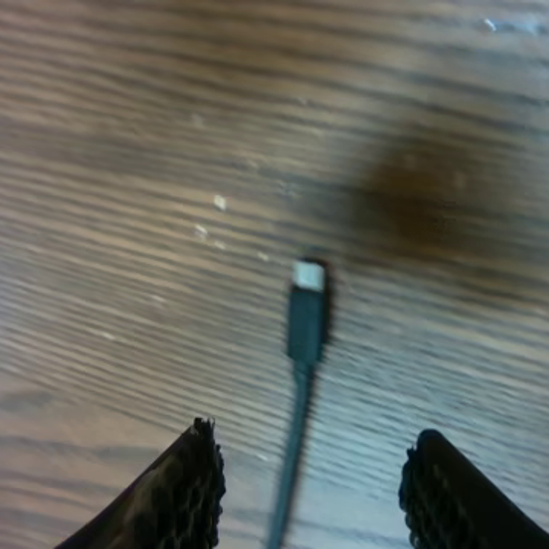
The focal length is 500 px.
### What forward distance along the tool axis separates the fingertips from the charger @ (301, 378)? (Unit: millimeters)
around 46 mm

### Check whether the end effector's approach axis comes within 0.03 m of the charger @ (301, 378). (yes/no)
yes

